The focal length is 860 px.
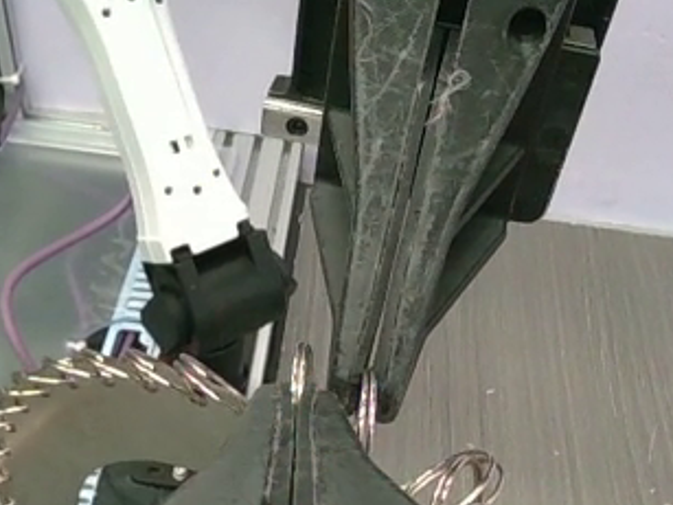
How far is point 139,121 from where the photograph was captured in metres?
0.514

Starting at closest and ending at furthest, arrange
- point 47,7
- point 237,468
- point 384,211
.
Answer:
point 237,468 → point 384,211 → point 47,7

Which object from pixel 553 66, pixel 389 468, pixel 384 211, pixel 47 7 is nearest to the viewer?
pixel 384 211

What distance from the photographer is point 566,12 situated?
177mm

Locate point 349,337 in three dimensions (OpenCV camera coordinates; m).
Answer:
(0.002, 0.017, 0.169)

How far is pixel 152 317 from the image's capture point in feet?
1.860

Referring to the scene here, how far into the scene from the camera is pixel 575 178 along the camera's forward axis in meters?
0.889

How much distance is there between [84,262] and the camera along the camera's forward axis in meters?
0.730

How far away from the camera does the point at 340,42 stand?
0.664 feet

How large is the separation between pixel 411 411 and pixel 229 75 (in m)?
0.384

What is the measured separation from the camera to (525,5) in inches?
6.73

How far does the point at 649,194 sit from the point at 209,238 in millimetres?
536

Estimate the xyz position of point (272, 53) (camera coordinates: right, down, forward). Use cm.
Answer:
(-6.1, -18.6, 82.4)

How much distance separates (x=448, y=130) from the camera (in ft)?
0.568

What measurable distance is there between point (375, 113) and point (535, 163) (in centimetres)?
6.0

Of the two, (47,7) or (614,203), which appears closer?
(47,7)

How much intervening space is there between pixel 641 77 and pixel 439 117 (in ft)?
2.278

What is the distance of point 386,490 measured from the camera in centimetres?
9.5

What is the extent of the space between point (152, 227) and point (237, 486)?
0.451 m

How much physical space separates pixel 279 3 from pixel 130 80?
314 millimetres

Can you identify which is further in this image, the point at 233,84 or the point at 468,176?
the point at 233,84

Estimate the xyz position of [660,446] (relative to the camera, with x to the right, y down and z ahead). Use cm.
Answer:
(24.9, 14.9, 66.0)
